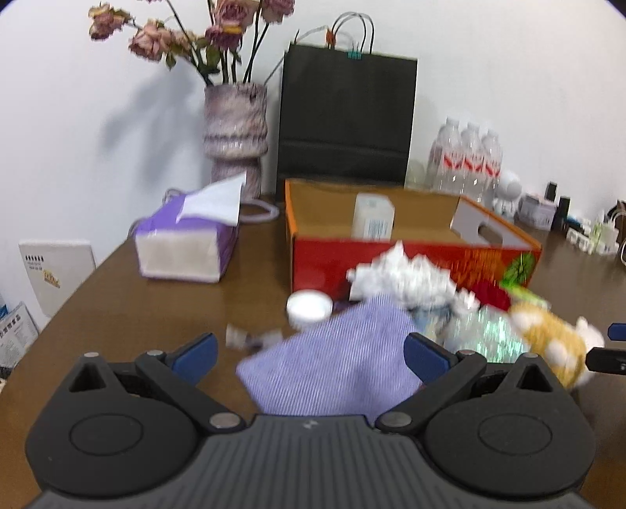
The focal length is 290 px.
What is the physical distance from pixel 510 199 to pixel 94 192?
3.669ft

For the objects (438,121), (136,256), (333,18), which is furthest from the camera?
(438,121)

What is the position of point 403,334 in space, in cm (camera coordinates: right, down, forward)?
(7.4, 5.7, 22.2)

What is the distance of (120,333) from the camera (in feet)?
0.732

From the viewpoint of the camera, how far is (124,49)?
0.462 m

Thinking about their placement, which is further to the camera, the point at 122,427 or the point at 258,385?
the point at 258,385

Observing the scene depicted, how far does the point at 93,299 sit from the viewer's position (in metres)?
0.258

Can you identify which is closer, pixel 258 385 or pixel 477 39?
pixel 258 385

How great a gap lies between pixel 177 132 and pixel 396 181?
50.2 cm

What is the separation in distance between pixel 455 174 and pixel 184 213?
58.7cm

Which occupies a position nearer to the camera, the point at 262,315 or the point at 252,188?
the point at 262,315

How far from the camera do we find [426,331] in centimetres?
23.4

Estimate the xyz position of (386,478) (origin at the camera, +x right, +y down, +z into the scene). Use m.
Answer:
(0.014, 0.039, 0.041)

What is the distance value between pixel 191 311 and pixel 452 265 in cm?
26.9

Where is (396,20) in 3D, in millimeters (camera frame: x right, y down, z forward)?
(193, -551, 472)

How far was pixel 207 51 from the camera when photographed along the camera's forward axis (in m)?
0.408

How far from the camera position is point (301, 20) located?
47.2 centimetres

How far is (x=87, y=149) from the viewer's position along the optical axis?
56.7 cm

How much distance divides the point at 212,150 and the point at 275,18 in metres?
0.272

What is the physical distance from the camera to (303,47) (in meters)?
0.429

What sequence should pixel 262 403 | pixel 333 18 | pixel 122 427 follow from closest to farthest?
pixel 122 427, pixel 262 403, pixel 333 18

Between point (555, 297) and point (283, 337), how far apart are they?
15.57 inches

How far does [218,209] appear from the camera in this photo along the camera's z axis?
314mm
